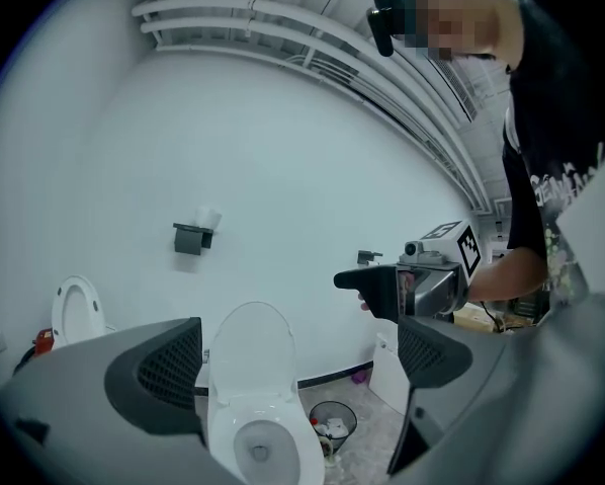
<question>closer to camera: the spot at pixel x=225, y=307 or the spot at pixel x=441, y=205?</question>
<answer>the spot at pixel x=225, y=307</answer>
<question>What's the depth of the spot at pixel x=179, y=131 in this frame? A rough figure will do.</question>
<answer>~26 inches</answer>
<question>Guess how far the spot at pixel x=304, y=365 is from the lens. A rough figure will do.</question>
<answer>~37 inches</answer>
